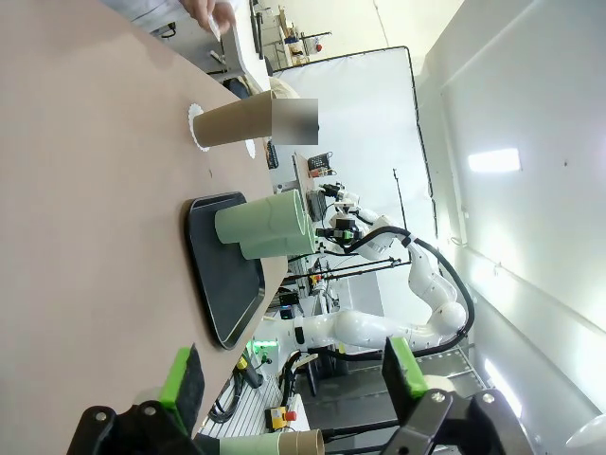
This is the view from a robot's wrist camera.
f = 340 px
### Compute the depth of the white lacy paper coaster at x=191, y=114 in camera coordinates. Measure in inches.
23.6 in

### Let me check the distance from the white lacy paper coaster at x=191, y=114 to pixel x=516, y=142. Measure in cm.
280.4 cm

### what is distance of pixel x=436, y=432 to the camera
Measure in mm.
77 mm

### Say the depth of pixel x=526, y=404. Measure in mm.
2503 mm

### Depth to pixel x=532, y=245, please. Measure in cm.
244.0 cm

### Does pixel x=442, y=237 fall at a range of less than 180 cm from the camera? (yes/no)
no

